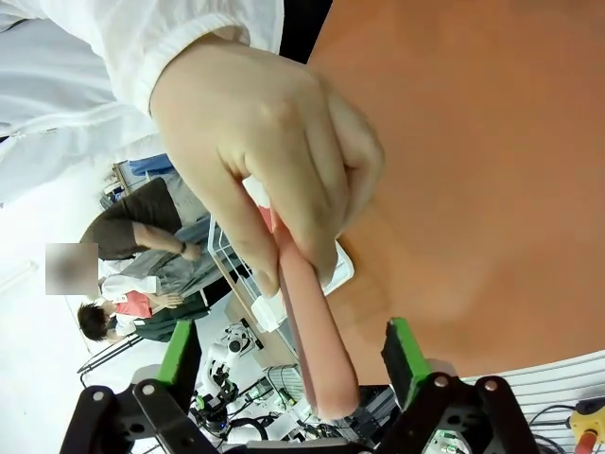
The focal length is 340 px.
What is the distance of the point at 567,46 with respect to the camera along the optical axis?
21.4cm

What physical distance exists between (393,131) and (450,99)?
0.111 meters

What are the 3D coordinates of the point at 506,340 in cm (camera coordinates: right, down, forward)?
(30.4, 15.9, 43.4)

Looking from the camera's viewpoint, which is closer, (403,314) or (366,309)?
(403,314)

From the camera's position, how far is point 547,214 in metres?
0.314

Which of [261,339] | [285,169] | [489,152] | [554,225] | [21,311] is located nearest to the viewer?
[285,169]

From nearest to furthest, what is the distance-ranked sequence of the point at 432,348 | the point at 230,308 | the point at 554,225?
the point at 554,225, the point at 432,348, the point at 230,308

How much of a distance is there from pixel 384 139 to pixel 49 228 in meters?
4.550

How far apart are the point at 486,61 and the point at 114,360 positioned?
11.271 ft

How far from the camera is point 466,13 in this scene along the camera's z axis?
286mm

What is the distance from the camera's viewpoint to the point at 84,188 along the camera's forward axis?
3781mm

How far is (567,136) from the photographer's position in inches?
10.15

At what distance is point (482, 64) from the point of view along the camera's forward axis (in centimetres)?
30.4

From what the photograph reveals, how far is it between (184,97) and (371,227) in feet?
1.533

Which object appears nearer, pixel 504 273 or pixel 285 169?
pixel 285 169

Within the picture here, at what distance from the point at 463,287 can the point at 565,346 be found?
18.4 cm

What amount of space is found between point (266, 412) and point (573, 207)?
106.99 inches

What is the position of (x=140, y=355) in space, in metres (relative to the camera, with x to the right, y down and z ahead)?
(-1.528, 1.141, 2.842)

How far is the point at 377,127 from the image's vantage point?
482mm

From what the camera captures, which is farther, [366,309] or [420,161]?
[366,309]

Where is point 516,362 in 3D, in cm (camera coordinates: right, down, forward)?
(32.8, 19.8, 43.0)

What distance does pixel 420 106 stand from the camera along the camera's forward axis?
15.82 inches

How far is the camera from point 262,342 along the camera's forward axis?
7.459ft
